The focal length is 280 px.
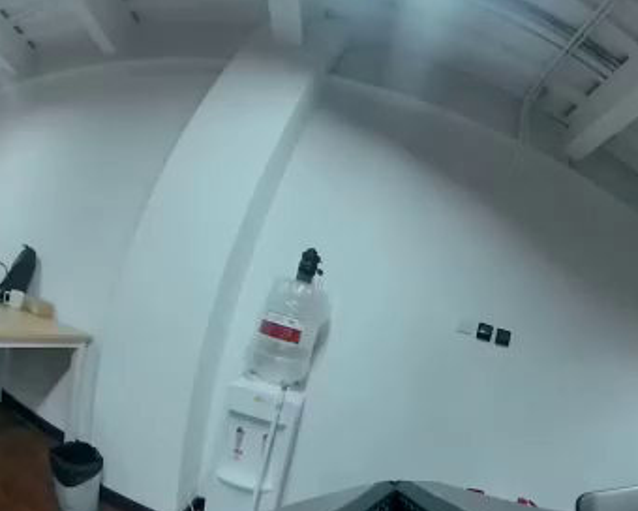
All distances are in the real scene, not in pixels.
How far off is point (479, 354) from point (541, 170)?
1427 mm

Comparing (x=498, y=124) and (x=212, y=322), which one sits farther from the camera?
(x=498, y=124)

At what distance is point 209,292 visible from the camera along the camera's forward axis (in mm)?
1246

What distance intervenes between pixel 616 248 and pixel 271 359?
2463 mm

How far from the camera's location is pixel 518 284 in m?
1.397

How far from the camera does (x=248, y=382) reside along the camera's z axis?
3.689 feet

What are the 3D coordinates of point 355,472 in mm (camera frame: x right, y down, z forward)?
(128, 1072, 1144)

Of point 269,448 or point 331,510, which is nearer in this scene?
point 331,510

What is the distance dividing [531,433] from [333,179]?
1900 mm

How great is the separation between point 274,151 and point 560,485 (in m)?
2.579

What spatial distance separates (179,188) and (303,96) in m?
0.790

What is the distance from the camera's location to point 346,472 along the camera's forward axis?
115.0 centimetres

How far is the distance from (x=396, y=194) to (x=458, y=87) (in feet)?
3.386

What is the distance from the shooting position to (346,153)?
1.737m

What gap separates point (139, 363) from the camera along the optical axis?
1176mm

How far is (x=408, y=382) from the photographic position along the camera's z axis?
1.274 m

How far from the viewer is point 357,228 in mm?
1569

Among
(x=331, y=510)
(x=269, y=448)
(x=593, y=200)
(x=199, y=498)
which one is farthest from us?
(x=593, y=200)

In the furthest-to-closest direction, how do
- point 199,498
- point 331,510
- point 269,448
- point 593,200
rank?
point 593,200 > point 199,498 > point 269,448 > point 331,510

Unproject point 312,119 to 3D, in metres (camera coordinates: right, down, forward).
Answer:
(-0.066, -0.858, 1.842)

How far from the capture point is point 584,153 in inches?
59.01

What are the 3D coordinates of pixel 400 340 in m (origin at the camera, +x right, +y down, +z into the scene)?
(0.405, 0.426, 1.349)

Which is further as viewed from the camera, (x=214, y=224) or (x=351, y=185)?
(x=351, y=185)
